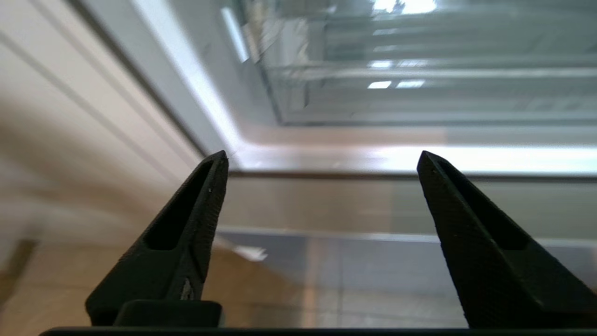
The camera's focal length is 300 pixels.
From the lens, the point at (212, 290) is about 103.1 centimetres away.
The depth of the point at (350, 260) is 41.8 centimetres.
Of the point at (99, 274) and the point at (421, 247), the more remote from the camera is the point at (99, 274).
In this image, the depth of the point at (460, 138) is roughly 28.2 centimetres.
